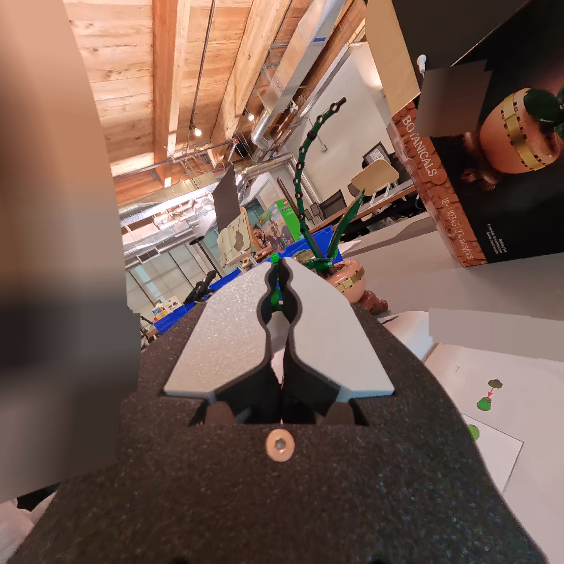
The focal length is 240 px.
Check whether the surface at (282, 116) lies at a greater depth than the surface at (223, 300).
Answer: Yes
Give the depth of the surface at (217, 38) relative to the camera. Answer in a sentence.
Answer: The surface at (217, 38) lies at roughly 3.089 metres from the camera.
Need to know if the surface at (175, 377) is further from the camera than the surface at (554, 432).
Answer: No
